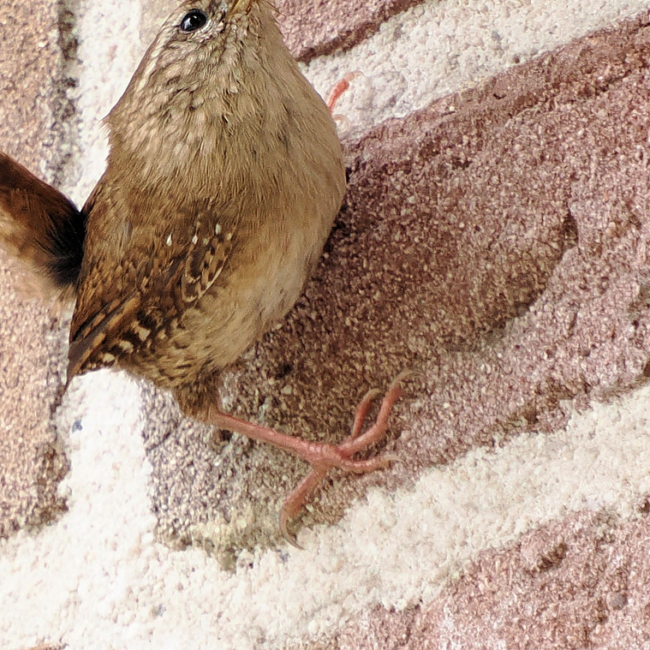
The distance between the lens and the small brown bird at (x=187, y=211) is 25.7 centimeters.
